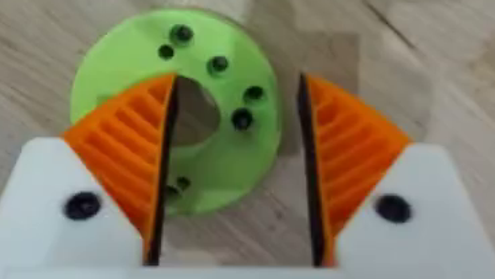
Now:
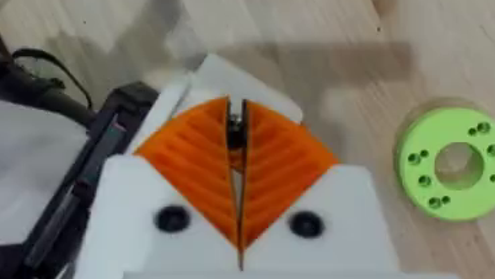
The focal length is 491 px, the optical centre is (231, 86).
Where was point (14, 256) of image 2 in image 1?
out of view
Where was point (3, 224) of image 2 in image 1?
out of view
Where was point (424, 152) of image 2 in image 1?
hidden
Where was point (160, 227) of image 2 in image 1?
on the gripper
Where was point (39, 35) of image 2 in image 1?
out of view
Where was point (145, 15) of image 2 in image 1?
out of view
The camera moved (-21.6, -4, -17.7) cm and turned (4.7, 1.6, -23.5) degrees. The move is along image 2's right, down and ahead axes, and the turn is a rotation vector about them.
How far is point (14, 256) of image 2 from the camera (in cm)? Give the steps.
Match in image 1: out of view, so can't triangulate
Estimated depth ≈ 22.1 cm
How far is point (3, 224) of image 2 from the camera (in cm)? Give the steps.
Match in image 1: out of view, so can't triangulate
Estimated depth ≈ 20.1 cm
